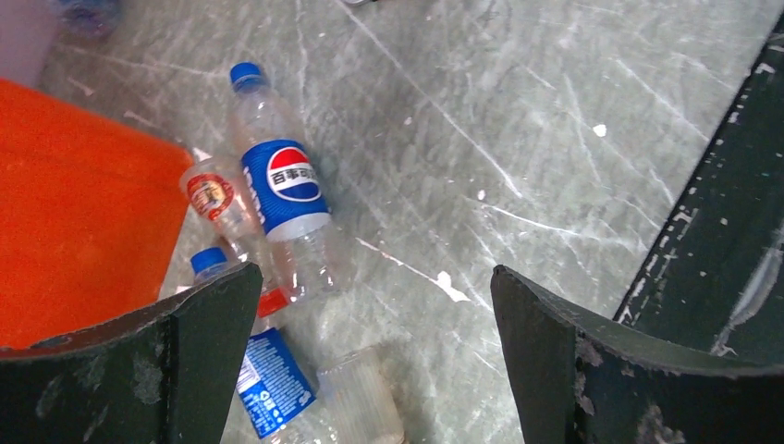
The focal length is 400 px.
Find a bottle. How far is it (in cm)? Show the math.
Pixel: (312, 261)
Edges: (251, 189), (312, 169)
Size in the image = sqrt((312 - 251)**2 + (189 - 169)**2) = 64 px
True size ~ 5.5 cm
Distance = focal length * true size / size in the image = 400 * 5.5 / 64 = 34.4 cm
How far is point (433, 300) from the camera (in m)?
0.346
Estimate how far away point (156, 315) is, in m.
0.092
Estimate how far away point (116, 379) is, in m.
0.072
